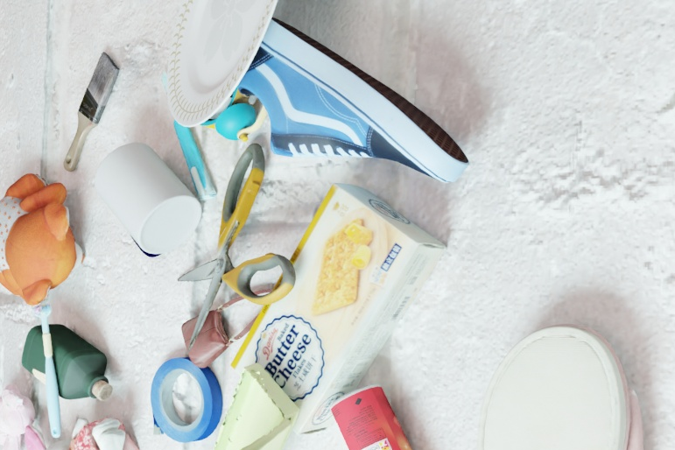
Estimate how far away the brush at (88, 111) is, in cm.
98.5
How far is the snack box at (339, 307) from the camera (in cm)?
72.8
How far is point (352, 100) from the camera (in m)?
0.664
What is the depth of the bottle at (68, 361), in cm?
96.4
